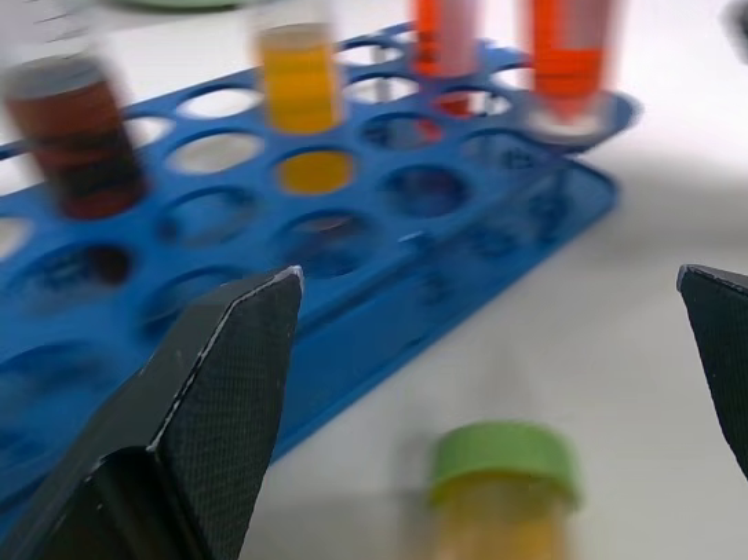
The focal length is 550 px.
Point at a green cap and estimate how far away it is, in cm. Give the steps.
Pixel: (488, 447)
Opposite edges: (436, 460), (574, 463)
Span in the image = sqrt((574 - 436)^2 + (463 - 460)^2) = 138 px
Actual span ≈ 2.9 cm
Depth = focal length * actual span / span in the image = 550 * 2.9 / 138 = 11.6 cm
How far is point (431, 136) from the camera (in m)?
0.196
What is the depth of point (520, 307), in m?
0.184
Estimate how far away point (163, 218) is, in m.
0.156
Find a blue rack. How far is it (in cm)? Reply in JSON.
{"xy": [442, 220], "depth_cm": 15.1}
